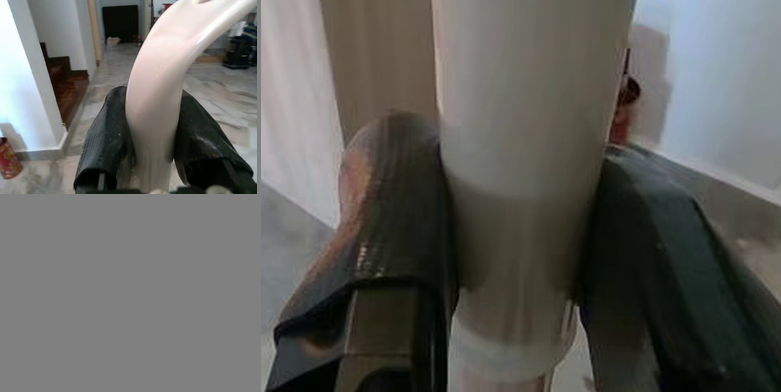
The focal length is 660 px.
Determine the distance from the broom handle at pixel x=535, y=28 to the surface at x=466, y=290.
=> 4.3 cm
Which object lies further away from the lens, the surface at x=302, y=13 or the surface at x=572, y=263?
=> the surface at x=302, y=13
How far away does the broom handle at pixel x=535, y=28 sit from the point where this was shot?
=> 6.5 cm
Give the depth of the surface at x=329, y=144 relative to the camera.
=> 84.0 cm
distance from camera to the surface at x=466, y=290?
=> 9.4 cm
